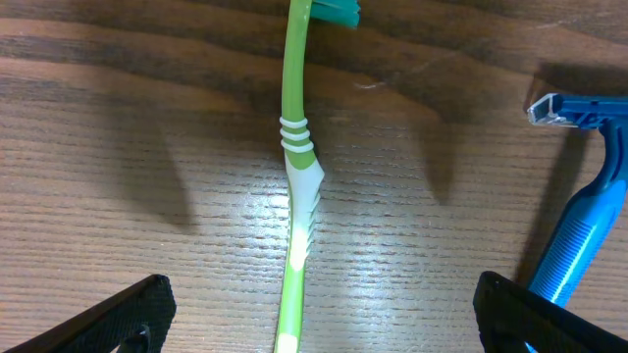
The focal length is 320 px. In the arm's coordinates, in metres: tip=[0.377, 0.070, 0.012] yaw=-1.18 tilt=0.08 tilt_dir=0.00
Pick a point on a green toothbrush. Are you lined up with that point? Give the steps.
Green toothbrush: pixel (304, 192)
Going straight down, the gripper lands at: (312, 256)
Error right in the picture ≈ -0.002 m
Error up in the picture ≈ 0.026 m
Picture right, in the arm's axes = (cos(yaw), sin(yaw)) = (cos(-1.18), sin(-1.18)) = (0.381, -0.925)
Picture up, in the arm's axes = (-sin(yaw), cos(yaw)) = (0.925, 0.381)
Move = error right × picture right + error up × picture up = -0.002 × (0.381, -0.925) + 0.026 × (0.925, 0.381) = (0.023, 0.012) m
New position = tip + move = (0.377, 0.070) + (0.023, 0.012) = (0.400, 0.082) m
Distance to move = √(0.023² + 0.012²) = 0.026 m
Lined up (within 0.02 m)? 0.026 ≥ 0.02, so no
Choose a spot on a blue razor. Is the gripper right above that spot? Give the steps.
Blue razor: pixel (590, 113)
Going straight down, the gripper lands at: (312, 256)
Error right in the picture ≈ 0.079 m
Error up in the picture ≈ 0.051 m
Picture right, in the arm's axes = (cos(yaw), sin(yaw)) = (cos(-1.18), sin(-1.18)) = (0.381, -0.925)
Picture up, in the arm's axes = (-sin(yaw), cos(yaw)) = (0.925, 0.381)
Move = error right × picture right + error up × picture up = 0.079 × (0.381, -0.925) + 0.051 × (0.925, 0.381) = (0.077, -0.054) m
New position = tip + move = (0.377, 0.070) + (0.077, -0.054) = (0.454, 0.016) m
Distance to move = √(0.077² + (-0.054)²) = 0.094 m
Lined up (within 0.02 m)? 0.094 ≥ 0.02, so no
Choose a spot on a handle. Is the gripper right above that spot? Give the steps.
Handle: pixel (594, 206)
Going straight down, the gripper lands at: (312, 256)
Error right in the picture ≈ 0.085 m
Error up in the picture ≈ 0.023 m
Picture right, in the arm's axes = (cos(yaw), sin(yaw)) = (cos(-1.18), sin(-1.18)) = (0.381, -0.925)
Picture up, in the arm's axes = (-sin(yaw), cos(yaw)) = (0.925, 0.381)
Move = error right × picture right + error up × picture up = 0.085 × (0.381, -0.925) + 0.023 × (0.925, 0.381) = (0.054, -0.070) m
New position = tip + move = (0.377, 0.070) + (0.054, -0.070) = (0.431, 0.000) m
Distance to move = √(0.054² + (-0.070)²) = 0.088 m
Lined up (within 0.02 m)? 0.088 ≥ 0.02, so no
